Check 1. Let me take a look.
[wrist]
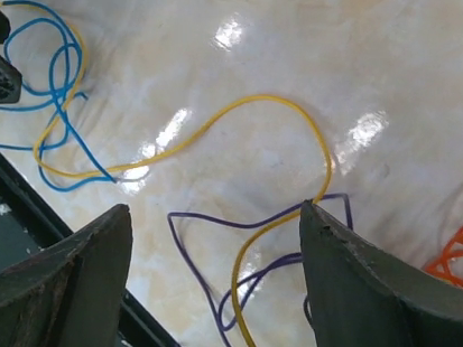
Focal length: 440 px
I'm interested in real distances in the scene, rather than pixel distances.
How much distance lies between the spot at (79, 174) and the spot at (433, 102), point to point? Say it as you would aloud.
Eighteen centimetres
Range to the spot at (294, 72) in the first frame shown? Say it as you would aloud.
Nineteen centimetres
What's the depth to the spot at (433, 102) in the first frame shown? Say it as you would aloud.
Seventeen centimetres
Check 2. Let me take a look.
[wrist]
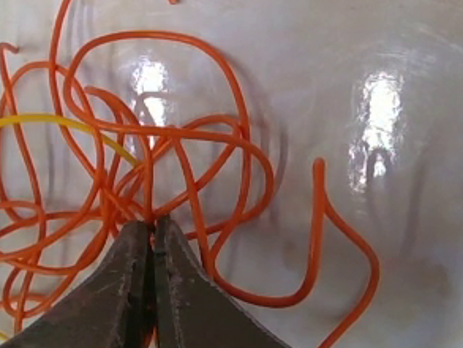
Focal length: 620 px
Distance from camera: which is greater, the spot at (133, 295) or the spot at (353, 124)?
The spot at (353, 124)
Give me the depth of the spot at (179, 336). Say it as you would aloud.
Eight centimetres
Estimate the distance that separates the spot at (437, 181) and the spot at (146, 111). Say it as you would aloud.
Seven centimetres
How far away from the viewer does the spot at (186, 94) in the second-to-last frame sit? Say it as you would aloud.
Twenty-one centimetres
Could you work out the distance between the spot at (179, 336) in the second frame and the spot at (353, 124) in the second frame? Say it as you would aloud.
Eight centimetres
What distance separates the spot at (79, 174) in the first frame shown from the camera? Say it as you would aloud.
Twenty-four centimetres
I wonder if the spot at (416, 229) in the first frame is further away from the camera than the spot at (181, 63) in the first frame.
No
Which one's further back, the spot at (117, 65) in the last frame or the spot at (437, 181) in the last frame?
The spot at (117, 65) in the last frame
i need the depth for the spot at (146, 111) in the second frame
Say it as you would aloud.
Sixteen centimetres
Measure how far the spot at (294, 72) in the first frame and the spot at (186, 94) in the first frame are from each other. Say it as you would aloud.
Five centimetres
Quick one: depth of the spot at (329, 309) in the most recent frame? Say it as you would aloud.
Fifteen centimetres
